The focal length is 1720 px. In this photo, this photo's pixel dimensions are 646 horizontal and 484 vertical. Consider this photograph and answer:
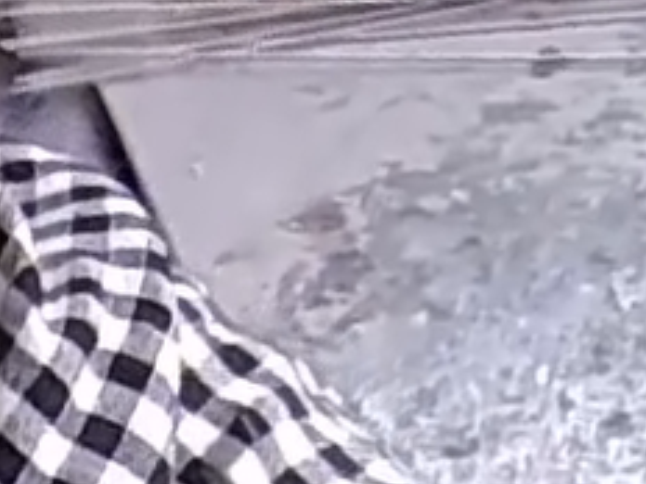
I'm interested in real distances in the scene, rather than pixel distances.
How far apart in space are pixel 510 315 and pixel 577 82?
0.112 metres

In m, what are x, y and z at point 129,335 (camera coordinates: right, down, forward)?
(-0.027, 0.013, 0.236)

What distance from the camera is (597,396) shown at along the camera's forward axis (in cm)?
48.4

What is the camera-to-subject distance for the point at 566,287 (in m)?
0.515

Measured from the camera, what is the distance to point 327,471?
0.238 m

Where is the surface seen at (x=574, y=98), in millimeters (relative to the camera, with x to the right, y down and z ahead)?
(83, -48, 577)

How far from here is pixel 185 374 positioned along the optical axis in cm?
24.2

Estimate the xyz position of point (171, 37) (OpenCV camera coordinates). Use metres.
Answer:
(-0.053, -0.072, 0.599)

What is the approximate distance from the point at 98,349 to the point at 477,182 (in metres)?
0.328

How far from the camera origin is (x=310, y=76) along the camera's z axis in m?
0.584

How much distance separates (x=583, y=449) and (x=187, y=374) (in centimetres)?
24.6

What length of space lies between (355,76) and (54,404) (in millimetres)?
370

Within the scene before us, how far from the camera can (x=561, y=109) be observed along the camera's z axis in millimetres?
573

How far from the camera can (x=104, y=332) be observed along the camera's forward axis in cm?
23.4

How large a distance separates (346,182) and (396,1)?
0.285 ft

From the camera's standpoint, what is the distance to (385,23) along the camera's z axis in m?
0.603

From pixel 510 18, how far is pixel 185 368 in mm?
385

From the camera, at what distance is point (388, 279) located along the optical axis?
1.707 ft
